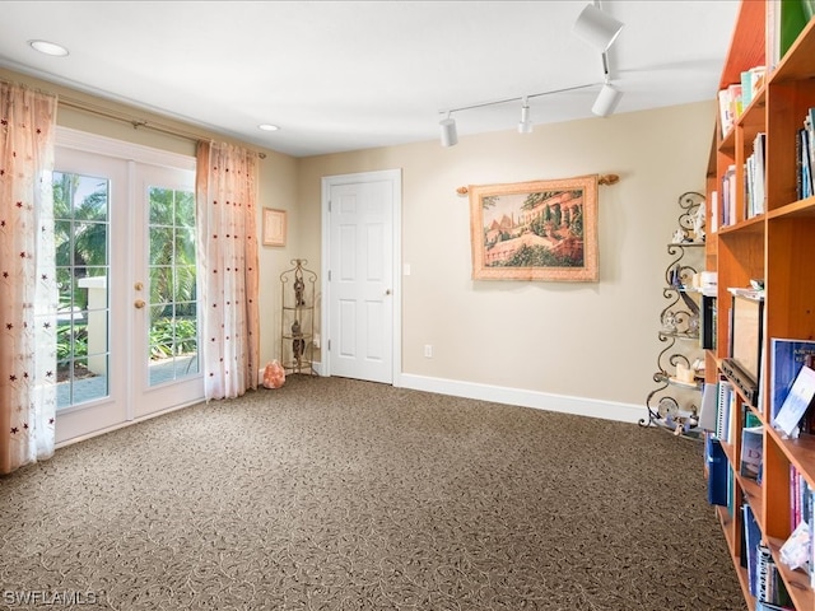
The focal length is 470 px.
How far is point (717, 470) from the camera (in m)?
2.205
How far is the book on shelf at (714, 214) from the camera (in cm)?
250.8
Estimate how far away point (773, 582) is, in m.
1.398
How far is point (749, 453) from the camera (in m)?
1.737
